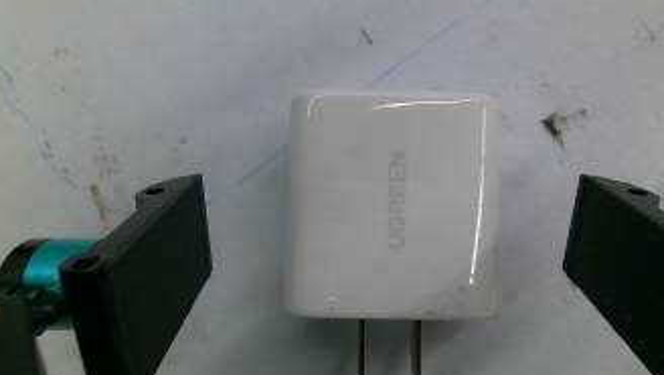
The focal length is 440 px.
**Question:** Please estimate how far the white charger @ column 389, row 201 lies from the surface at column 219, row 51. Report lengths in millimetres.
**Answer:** 70 mm

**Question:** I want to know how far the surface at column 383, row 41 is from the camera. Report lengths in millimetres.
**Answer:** 126 mm

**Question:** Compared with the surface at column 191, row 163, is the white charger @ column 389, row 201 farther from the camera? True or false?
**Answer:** false

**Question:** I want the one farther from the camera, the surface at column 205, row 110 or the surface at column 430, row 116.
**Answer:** the surface at column 205, row 110

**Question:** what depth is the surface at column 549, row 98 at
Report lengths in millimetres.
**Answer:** 123 mm

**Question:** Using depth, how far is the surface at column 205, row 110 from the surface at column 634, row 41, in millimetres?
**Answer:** 125 mm

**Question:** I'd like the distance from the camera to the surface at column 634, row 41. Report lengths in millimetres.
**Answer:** 124 mm

